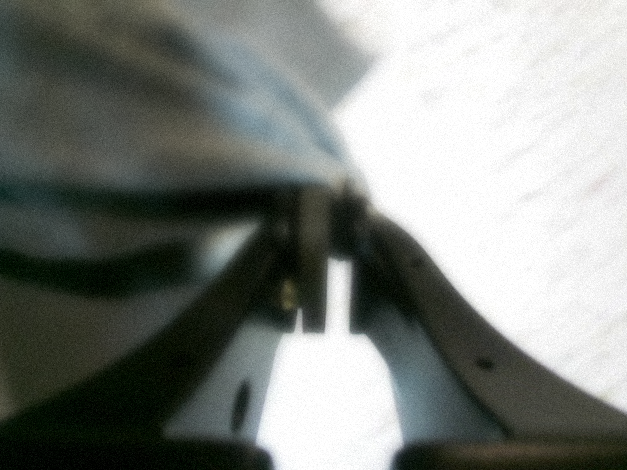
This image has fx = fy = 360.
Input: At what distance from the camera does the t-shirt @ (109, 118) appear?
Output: Depth: 135 mm.
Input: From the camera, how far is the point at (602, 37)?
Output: Around 307 mm.
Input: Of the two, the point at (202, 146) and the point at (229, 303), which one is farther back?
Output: The point at (202, 146).
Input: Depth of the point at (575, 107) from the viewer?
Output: Around 293 mm.
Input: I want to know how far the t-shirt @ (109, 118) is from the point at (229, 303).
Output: Looks like 103 mm.
